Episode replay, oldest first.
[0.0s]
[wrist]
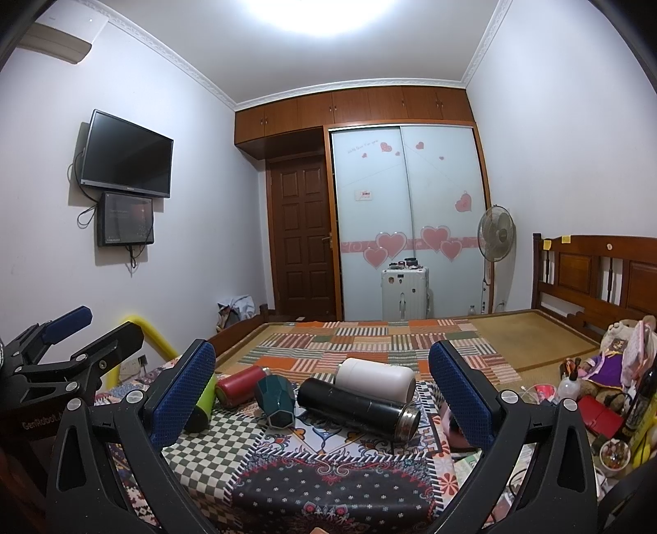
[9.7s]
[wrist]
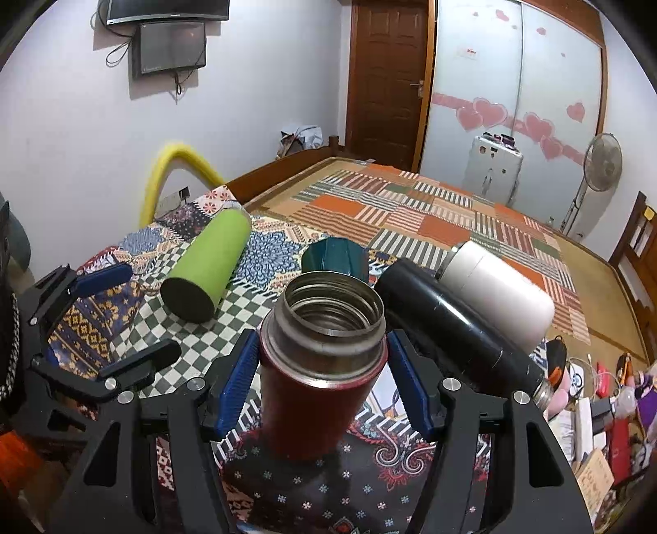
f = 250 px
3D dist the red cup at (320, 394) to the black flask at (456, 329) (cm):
15
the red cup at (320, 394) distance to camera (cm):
10
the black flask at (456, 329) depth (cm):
19
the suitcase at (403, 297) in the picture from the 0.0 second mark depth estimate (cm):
190
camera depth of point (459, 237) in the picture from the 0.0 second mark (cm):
210
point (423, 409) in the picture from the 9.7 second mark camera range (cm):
7
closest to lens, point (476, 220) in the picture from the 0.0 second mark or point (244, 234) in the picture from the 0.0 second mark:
point (476, 220) in the picture from the 0.0 second mark
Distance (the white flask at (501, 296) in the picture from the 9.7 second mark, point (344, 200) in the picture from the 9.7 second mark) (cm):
78
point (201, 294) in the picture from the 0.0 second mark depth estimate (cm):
190
